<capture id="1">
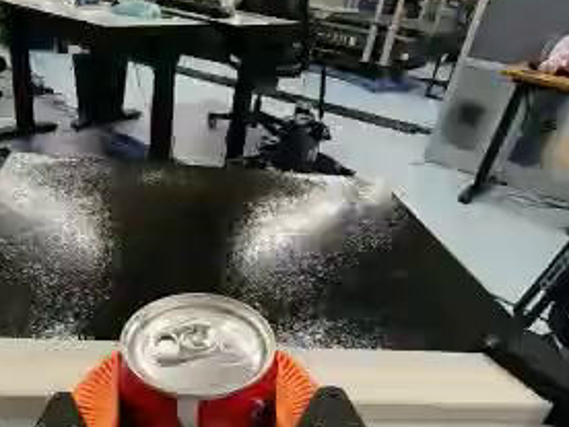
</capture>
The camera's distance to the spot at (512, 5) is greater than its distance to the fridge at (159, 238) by 2.822 metres.
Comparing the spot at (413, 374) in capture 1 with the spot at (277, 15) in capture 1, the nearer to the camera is the spot at (413, 374) in capture 1.
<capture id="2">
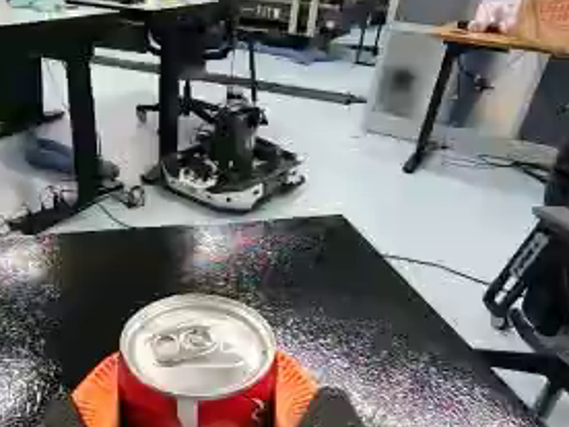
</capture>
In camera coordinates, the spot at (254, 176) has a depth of 2.378 metres.
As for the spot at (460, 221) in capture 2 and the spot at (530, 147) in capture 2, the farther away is the spot at (530, 147) in capture 2.
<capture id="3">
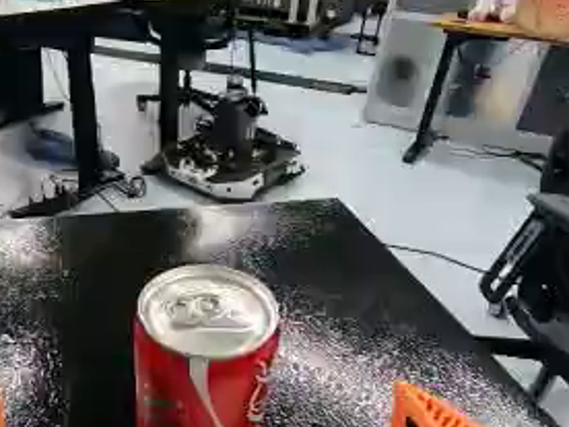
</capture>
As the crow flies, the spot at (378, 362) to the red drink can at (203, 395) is 0.175 metres.
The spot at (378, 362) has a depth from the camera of 0.319 metres.
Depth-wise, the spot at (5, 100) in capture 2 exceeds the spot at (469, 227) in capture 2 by 0.463 metres.
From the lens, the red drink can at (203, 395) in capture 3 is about 0.170 metres away.
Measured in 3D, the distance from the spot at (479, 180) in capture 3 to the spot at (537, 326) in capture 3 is 1.795 metres.
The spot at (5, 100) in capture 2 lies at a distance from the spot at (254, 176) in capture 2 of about 1.766 metres.
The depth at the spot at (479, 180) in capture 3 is 2.945 metres.
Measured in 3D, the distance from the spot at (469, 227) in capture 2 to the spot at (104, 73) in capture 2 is 3.289 metres.
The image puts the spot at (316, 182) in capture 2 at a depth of 2.749 metres.
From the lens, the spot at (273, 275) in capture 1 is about 0.415 metres away.
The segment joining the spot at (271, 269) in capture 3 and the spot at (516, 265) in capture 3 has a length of 0.997 metres.
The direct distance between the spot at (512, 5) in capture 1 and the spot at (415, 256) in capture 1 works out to 3.209 metres.
